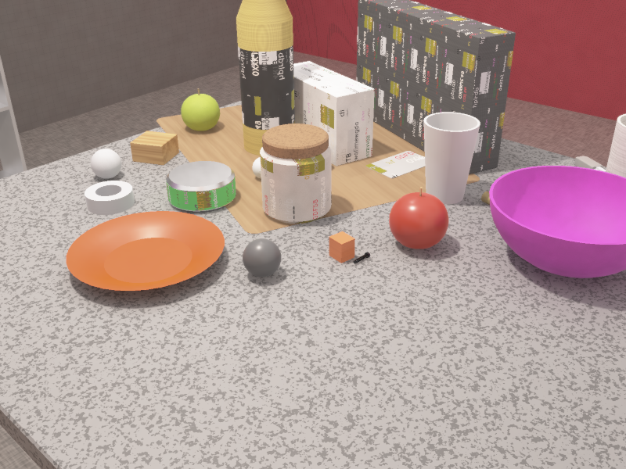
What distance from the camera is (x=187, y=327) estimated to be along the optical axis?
0.639m

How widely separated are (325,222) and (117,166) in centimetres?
30.0

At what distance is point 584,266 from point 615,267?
3.1 cm

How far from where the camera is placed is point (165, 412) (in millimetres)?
544

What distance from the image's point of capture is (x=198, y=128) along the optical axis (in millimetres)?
1057

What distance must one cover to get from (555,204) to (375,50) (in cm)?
40.2

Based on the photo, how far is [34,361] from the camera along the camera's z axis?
59.9cm

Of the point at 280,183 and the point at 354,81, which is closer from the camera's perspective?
the point at 280,183

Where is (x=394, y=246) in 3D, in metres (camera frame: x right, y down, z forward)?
(0.091, 0.013, 0.764)

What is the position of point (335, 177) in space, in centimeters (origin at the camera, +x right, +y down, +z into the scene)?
(3.0, -7.6, 92.2)

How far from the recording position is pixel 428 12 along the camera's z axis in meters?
0.956

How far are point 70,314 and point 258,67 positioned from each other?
433mm

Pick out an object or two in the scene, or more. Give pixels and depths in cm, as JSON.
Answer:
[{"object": "block", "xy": [154, 148], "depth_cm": 95.2}, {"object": "box", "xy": [434, 70], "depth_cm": 92.8}]

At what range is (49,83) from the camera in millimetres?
3665

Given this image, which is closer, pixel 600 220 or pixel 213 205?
pixel 600 220

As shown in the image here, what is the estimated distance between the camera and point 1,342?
24.49 inches

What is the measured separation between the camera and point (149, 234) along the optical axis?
0.780m
